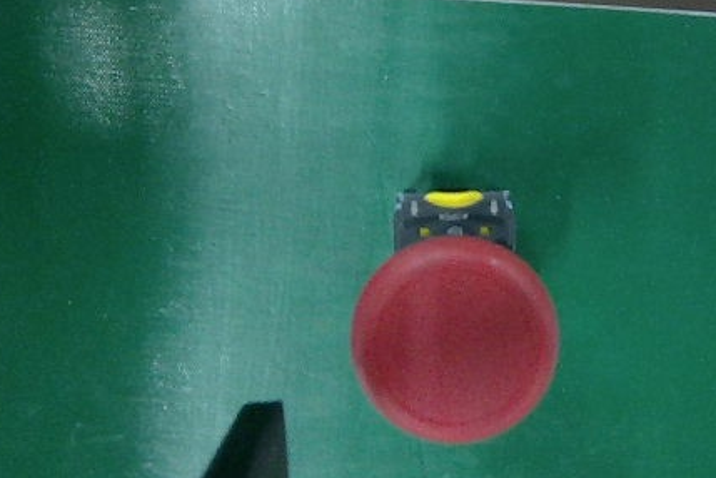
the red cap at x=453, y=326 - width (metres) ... 0.05
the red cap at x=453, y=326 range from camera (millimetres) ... 181
